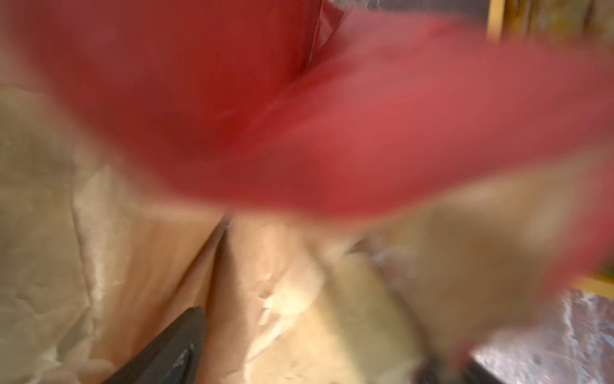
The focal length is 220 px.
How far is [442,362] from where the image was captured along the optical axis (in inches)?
2.65

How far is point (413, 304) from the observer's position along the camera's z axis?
0.111m

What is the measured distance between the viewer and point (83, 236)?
9.6 centimetres

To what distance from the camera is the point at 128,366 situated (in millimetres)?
63

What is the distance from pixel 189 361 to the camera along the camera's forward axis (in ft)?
0.273

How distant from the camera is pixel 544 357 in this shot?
143mm

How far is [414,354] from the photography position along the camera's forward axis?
8.4 centimetres
